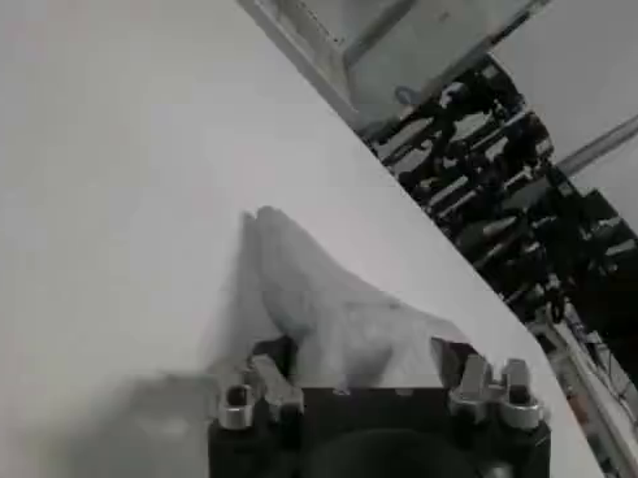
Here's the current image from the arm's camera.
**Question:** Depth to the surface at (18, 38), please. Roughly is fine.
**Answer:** Roughly 8in

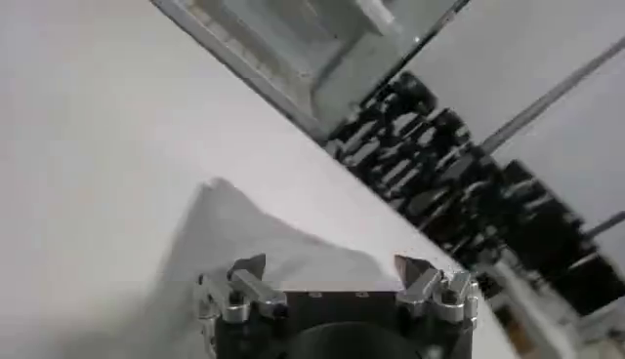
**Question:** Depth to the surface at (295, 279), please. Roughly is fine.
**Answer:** Roughly 13in

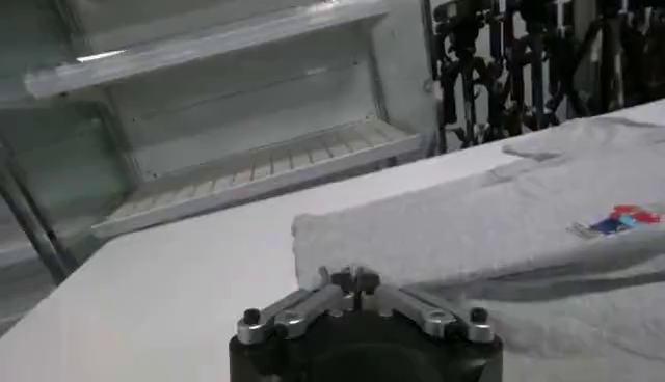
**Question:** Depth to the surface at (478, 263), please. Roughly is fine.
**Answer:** Roughly 12in

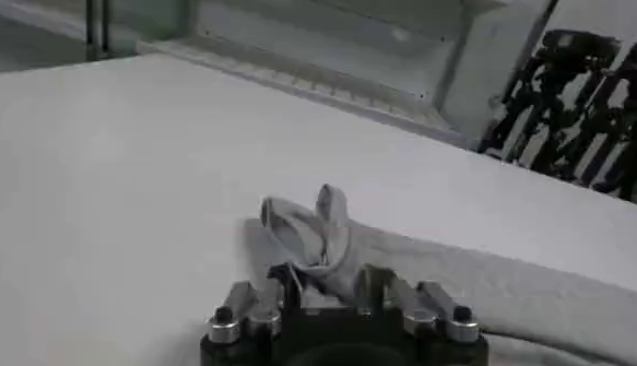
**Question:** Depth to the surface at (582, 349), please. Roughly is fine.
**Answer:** Roughly 9in

